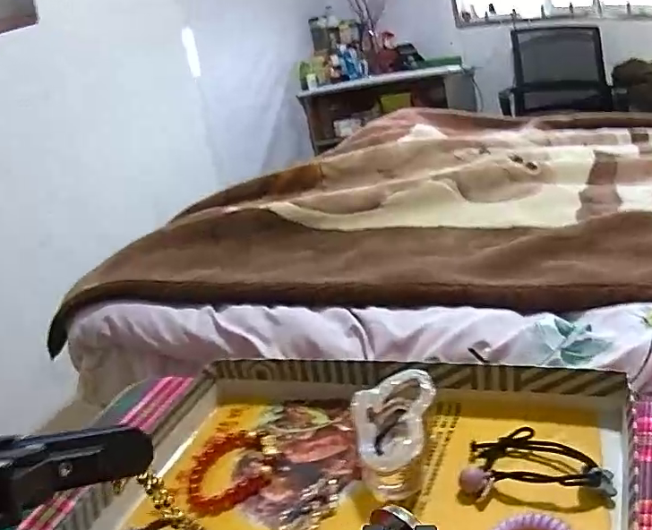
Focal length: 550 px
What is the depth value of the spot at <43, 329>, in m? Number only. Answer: 1.441
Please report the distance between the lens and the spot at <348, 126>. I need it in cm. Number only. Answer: 264.4
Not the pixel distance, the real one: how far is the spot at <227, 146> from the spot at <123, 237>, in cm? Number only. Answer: 65.4
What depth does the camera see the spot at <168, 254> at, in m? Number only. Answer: 0.882
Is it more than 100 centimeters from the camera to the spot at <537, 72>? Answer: yes
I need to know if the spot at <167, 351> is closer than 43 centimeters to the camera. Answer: no
